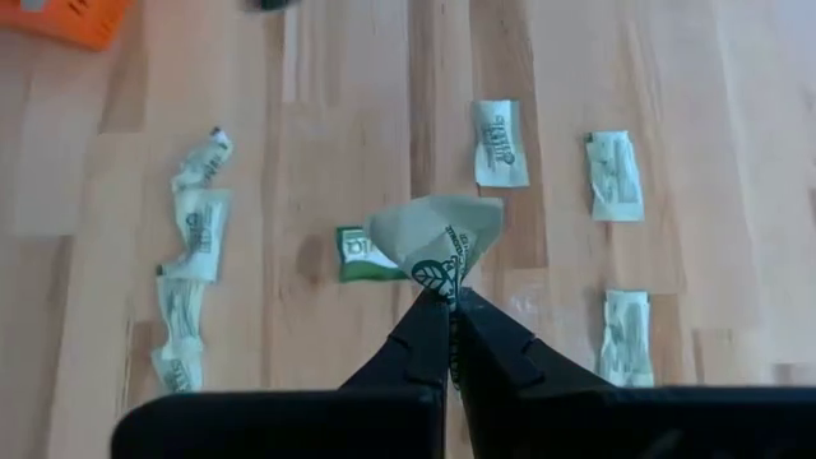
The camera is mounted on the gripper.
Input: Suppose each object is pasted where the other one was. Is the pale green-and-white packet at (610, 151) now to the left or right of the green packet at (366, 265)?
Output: left
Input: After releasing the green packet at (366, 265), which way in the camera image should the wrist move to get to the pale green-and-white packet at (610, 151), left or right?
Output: right
